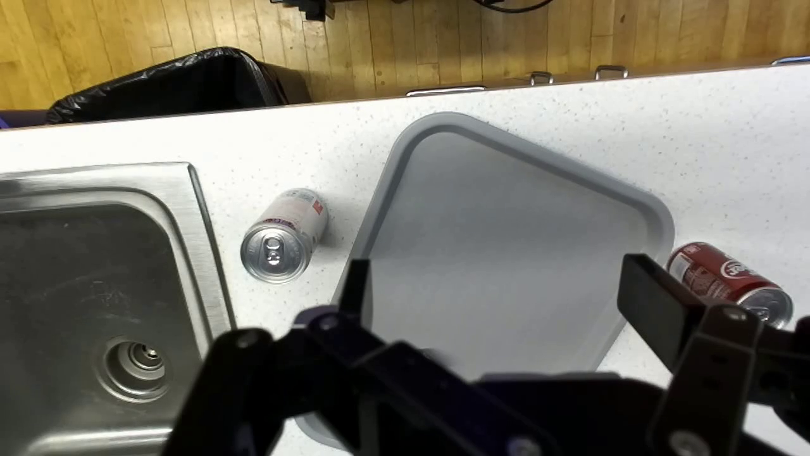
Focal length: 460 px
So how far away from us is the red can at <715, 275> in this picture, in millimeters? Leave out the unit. 429
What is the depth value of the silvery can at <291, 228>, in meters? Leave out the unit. 0.372
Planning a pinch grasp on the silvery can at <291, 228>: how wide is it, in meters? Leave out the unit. 0.053
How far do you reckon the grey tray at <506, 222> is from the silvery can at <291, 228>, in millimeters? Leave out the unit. 222
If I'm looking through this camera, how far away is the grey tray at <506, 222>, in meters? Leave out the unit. 0.477
